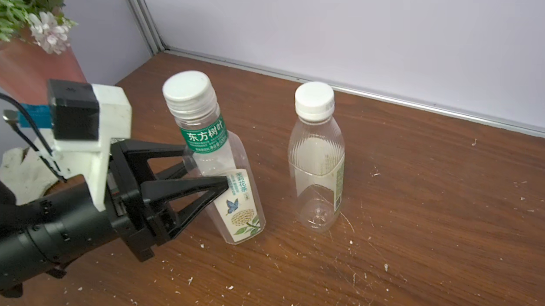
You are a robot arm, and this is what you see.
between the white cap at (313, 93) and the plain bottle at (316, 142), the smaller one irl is the white cap.
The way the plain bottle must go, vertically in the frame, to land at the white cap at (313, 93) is up.
